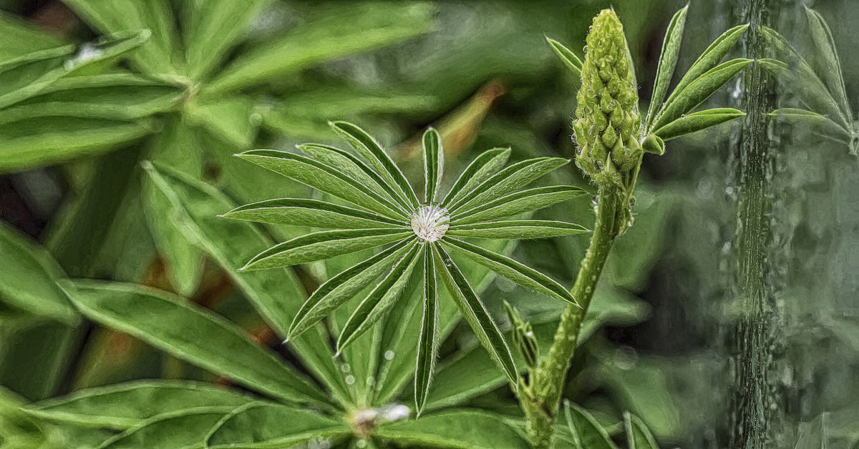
Width-wise, the star-shaped leaf arrangement located at (407, 233) comes in at 89 mm.
The star-shaped leaf arrangement located at (407, 233) and the bud cluster located at (607, 106) are 58 mm apart.
The object referred to as the bud cluster is roughly 39 mm long.
